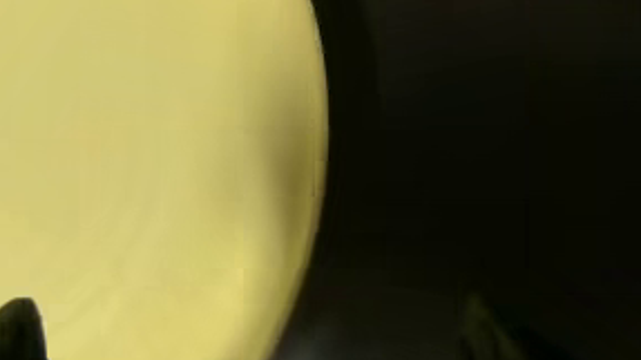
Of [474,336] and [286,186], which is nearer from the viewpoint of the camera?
[474,336]

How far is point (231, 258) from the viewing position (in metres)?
0.160

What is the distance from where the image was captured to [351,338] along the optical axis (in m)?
0.158

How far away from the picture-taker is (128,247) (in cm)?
16.4

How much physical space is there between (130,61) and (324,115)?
2.10 inches

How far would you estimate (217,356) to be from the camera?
0.516 ft

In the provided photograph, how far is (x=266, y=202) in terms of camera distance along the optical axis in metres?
0.157

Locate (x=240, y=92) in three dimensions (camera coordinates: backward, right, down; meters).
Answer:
(-0.161, -0.018, -0.020)

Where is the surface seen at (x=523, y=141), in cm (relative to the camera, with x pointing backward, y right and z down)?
(-15.7, 4.2, -0.8)

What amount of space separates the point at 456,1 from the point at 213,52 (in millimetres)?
56

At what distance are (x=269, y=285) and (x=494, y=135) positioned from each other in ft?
0.187

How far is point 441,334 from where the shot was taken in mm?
155

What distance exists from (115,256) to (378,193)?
0.200 feet

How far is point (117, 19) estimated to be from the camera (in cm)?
17.0

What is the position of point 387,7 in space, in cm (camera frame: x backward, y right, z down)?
(-16.5, 1.5, -3.9)

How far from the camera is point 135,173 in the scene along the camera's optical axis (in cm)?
16.6

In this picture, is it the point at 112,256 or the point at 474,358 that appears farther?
the point at 112,256

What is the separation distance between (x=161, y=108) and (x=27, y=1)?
0.049 metres

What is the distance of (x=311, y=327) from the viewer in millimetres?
159

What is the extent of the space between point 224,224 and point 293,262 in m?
0.019

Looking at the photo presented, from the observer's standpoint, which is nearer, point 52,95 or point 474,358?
point 474,358
